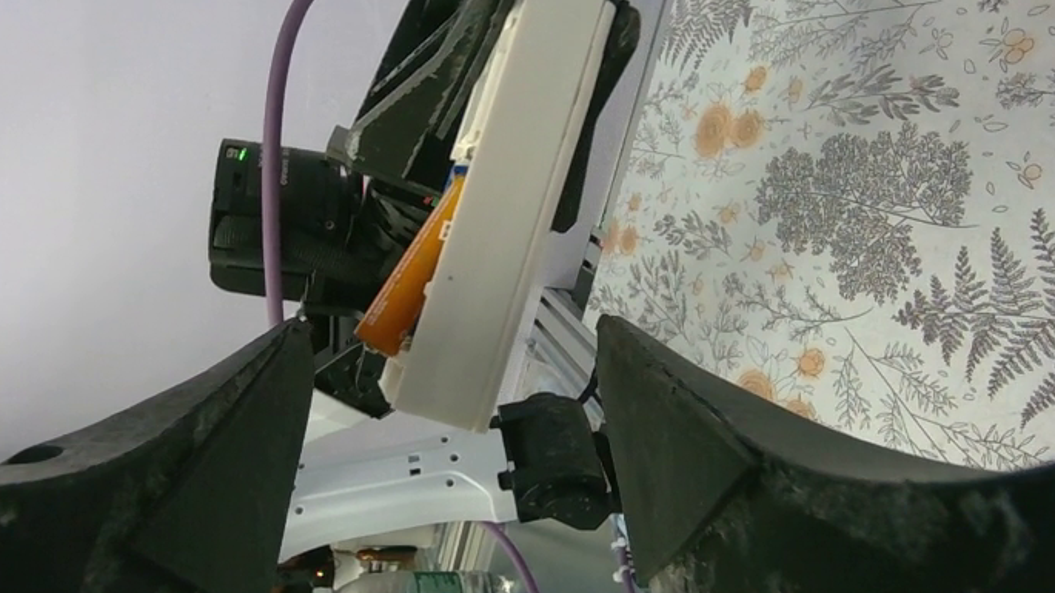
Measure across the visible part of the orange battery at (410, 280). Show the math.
Physical span ≈ 4.4 cm
Endpoints: (375, 351), (464, 172)
Span in the image = √((464 − 375)² + (351 − 172)²) = 200 px
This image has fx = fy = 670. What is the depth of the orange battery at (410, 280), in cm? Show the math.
Distance from the camera = focal length × physical span / span in the image = 670 × 4.4 / 200 = 14.7 cm
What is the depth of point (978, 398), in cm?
32.6
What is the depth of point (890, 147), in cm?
39.2
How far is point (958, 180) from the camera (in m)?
0.350
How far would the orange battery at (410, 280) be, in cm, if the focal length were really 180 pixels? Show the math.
Distance from the camera = focal length × physical span / span in the image = 180 × 4.4 / 200 = 4.0 cm
